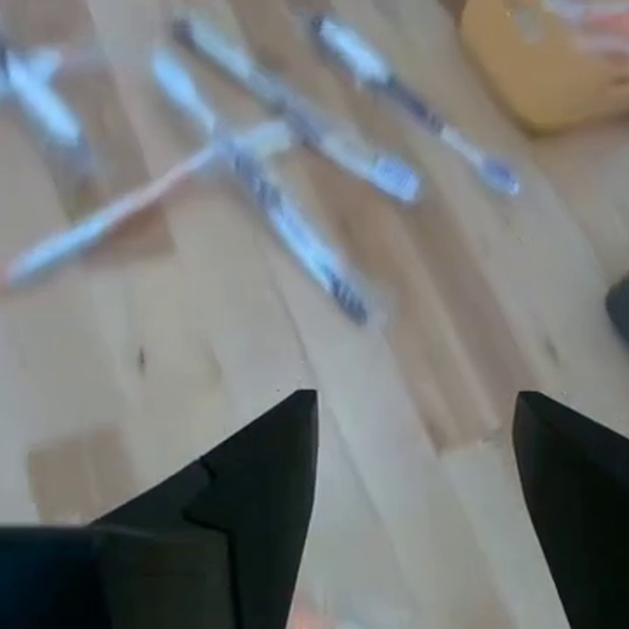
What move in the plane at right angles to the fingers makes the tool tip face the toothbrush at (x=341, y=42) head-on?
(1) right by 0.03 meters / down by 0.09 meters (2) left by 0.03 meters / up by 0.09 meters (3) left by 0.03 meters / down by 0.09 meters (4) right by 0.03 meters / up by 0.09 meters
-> (2)
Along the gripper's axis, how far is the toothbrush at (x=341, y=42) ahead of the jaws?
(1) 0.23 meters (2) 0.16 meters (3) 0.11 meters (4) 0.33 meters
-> (4)
